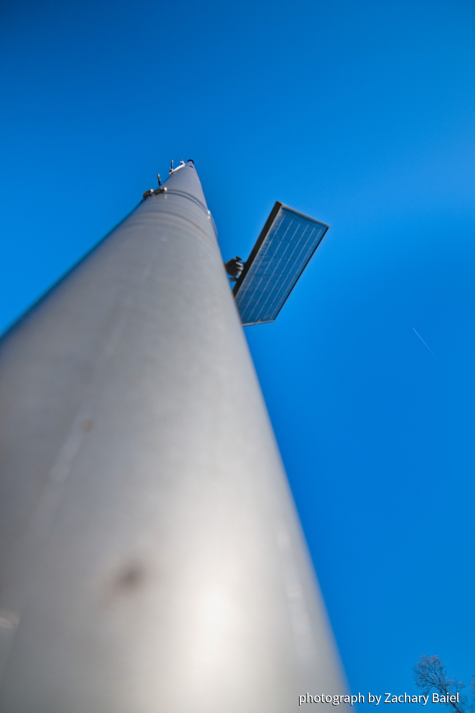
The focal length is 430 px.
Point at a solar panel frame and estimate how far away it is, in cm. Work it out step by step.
Location: (258, 248)
Endpoints: (243, 325), (297, 211)
Apparent size = √((297 − 243)² + (325 − 211)²) = 126 px
True size ≈ 95.0 cm
Depth = focal length × true size ÷ apparent size = 430 × 95.0 ÷ 126 = 324.2 cm
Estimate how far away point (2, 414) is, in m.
0.937
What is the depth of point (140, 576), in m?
0.832
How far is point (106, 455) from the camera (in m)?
0.900
